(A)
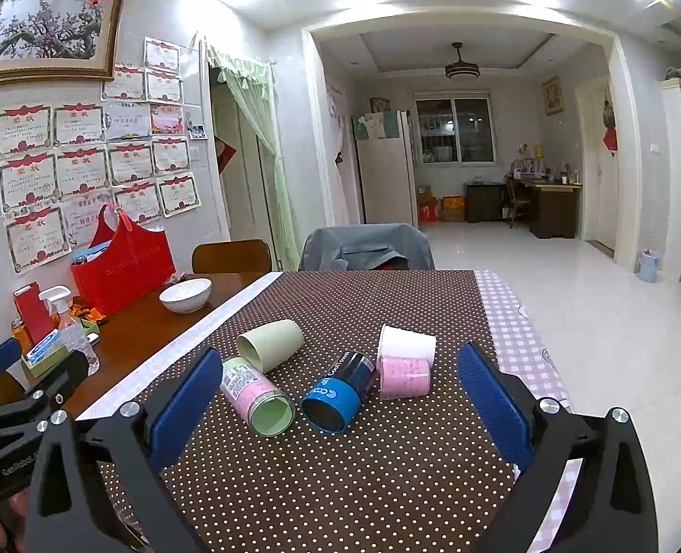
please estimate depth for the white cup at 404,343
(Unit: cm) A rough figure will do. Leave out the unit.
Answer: 42
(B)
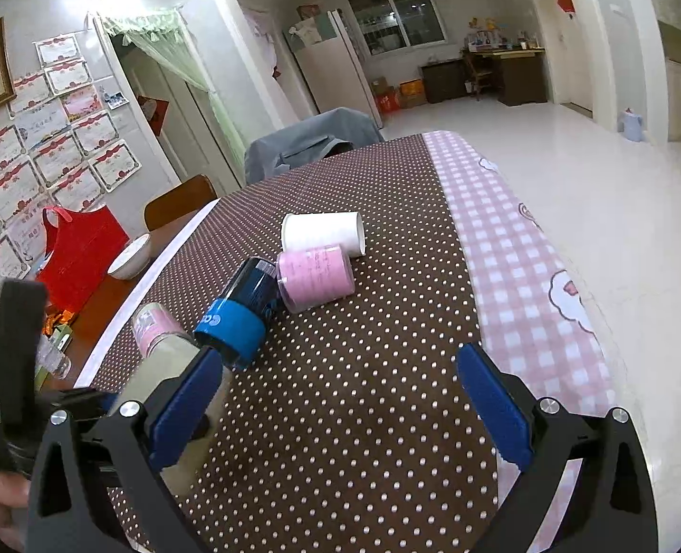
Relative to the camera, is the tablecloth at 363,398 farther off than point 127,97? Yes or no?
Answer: No
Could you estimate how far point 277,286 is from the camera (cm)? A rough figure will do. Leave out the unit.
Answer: 31
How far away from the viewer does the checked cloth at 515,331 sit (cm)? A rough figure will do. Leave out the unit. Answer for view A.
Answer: 48
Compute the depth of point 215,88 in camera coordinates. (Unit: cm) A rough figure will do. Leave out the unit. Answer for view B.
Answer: 186
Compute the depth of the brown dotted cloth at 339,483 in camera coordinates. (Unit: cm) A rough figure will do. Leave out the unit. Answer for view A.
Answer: 27
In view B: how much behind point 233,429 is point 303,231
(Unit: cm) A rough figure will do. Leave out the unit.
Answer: 9
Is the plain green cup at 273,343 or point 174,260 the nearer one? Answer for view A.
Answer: plain green cup at 273,343
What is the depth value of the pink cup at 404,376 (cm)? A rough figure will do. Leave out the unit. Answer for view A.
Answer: 36
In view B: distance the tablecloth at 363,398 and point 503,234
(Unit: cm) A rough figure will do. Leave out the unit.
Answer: 22
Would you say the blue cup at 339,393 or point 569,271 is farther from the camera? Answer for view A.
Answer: point 569,271
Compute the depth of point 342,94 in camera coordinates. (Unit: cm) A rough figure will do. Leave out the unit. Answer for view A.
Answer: 312
